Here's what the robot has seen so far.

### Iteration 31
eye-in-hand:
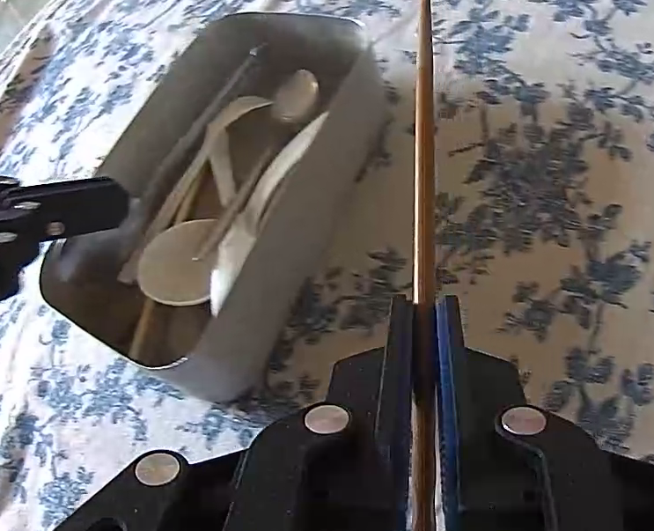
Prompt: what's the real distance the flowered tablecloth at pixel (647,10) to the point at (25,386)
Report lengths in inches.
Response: 18.5

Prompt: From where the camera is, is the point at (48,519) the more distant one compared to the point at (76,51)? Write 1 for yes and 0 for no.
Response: 0


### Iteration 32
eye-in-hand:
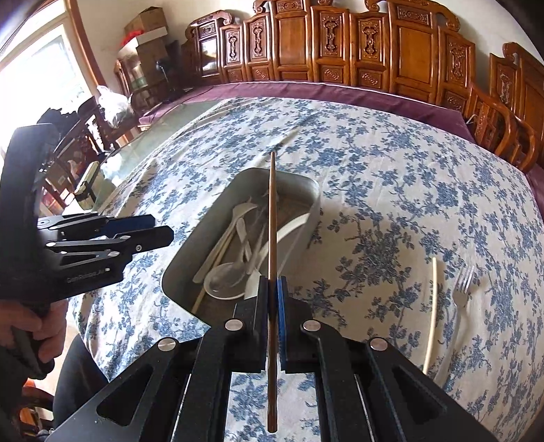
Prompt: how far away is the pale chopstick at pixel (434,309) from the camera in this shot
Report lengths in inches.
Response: 7.1

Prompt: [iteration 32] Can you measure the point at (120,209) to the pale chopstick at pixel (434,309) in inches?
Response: 22.4

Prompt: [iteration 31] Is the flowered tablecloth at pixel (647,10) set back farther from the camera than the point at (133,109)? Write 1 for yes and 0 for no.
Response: 0

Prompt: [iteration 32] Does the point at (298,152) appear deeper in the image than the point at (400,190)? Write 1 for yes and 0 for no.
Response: 1

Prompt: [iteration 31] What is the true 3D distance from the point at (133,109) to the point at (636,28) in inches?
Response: 14.4

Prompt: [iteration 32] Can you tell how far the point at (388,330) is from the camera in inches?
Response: 7.3

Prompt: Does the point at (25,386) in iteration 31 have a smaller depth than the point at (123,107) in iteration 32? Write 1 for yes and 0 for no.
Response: 1

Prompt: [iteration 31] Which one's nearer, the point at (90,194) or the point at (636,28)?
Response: point at (90,194)

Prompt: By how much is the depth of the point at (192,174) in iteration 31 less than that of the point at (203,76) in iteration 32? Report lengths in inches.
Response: 42.9

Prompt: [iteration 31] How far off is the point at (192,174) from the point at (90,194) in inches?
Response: 4.5

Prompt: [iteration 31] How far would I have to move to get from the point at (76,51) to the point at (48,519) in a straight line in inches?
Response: 16.6

